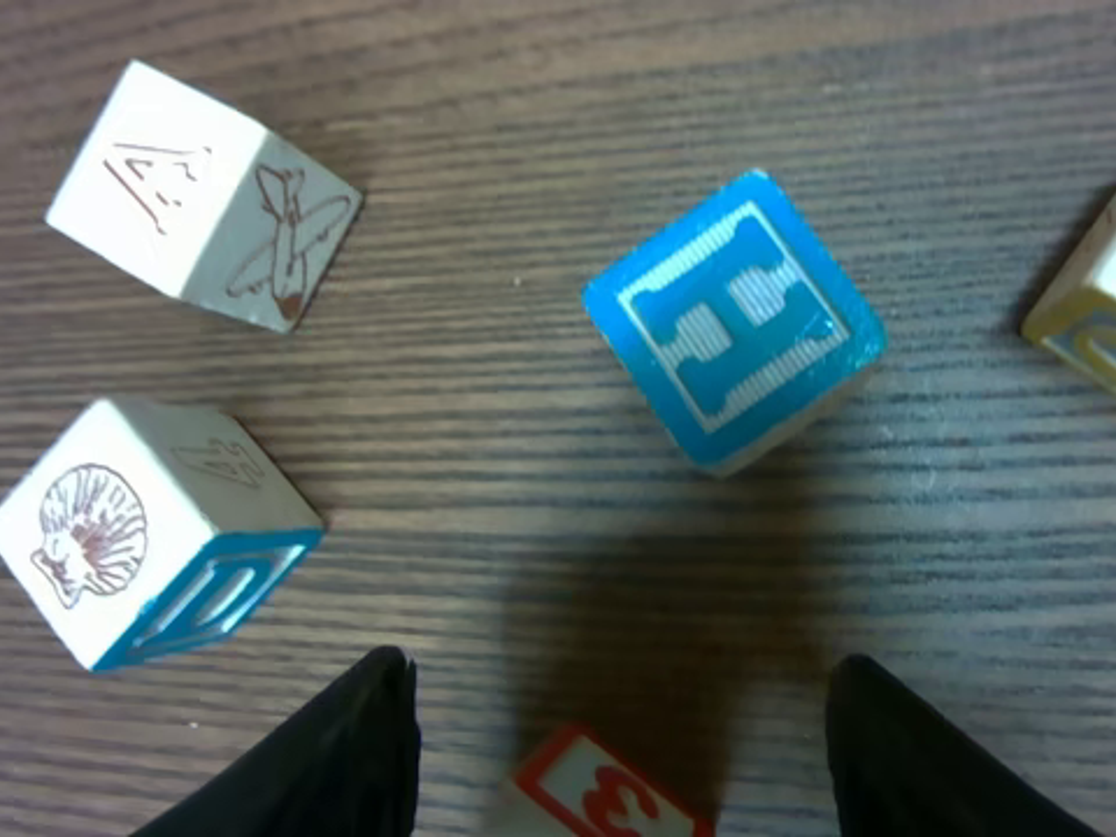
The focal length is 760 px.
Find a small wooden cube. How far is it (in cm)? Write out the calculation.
Pixel: (215, 212)
Opposite edges: (160, 290), (251, 122)
Span in the image = √((251 - 160)² + (290 - 122)²) = 191 px
Real span ≈ 3.0 cm
Distance = focal length · real span / span in the image = 760 · 3.0 / 191 = 11.9 cm
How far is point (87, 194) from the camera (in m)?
0.12
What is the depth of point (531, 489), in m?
0.14
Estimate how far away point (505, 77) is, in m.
0.14
